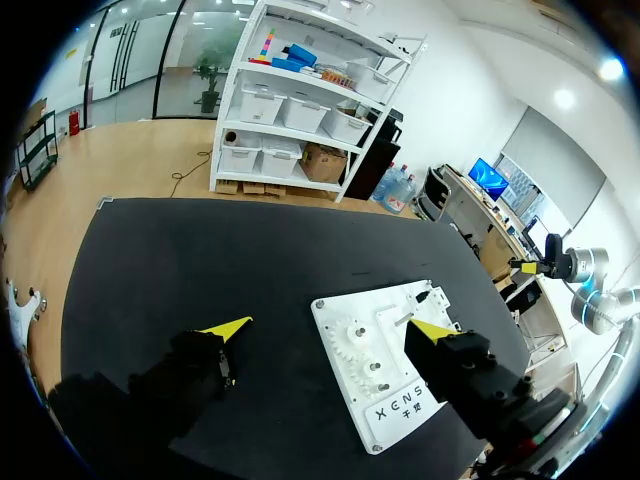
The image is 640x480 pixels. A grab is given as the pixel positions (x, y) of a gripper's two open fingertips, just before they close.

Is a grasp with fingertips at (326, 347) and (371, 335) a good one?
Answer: Yes

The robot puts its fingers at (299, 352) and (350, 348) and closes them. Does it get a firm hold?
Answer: No

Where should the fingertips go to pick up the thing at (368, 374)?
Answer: [[339, 379], [378, 359]]

